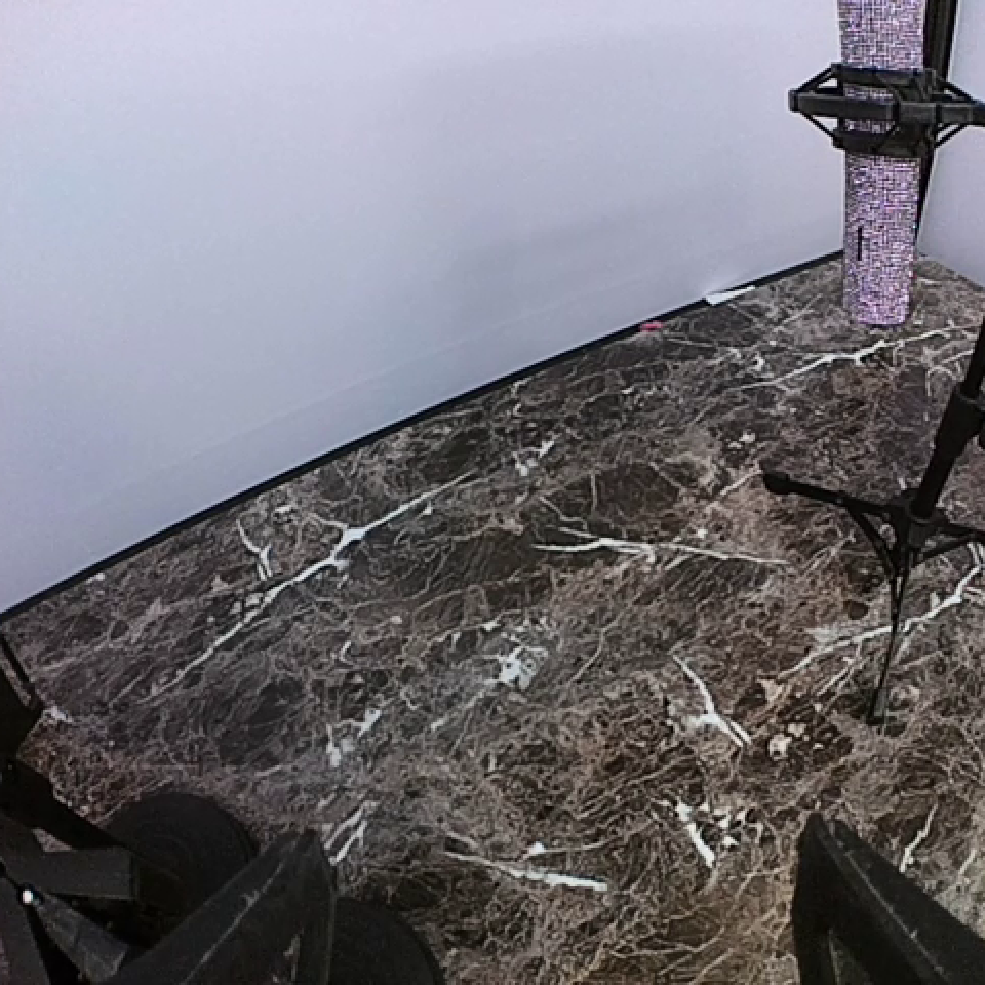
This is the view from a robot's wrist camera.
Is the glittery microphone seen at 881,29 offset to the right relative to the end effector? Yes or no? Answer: yes
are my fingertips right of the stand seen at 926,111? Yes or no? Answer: no
